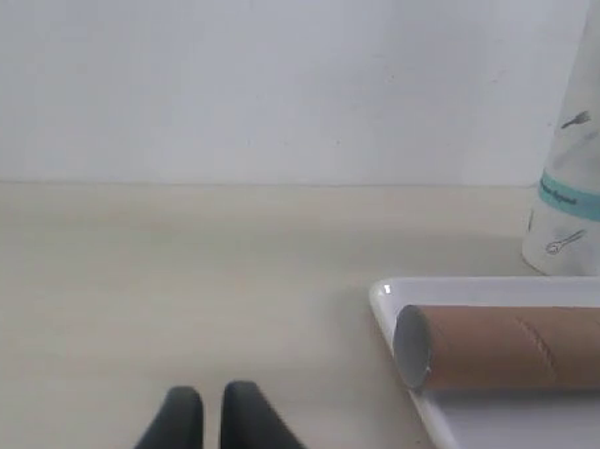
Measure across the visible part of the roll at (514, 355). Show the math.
Actual size: about 4.9 cm
Edge pixels: (514, 308), (514, 388)
Size in the image = 388 - 308 = 80 px
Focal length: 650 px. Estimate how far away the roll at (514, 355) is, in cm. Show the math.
Depth = focal length * actual size / size in the image = 650 * 4.9 / 80 = 39.8 cm
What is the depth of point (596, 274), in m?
0.516
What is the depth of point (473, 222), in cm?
61.6
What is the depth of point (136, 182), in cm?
68.2
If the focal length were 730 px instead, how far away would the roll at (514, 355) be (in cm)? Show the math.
Depth = focal length * actual size / size in the image = 730 * 4.9 / 80 = 44.7 cm
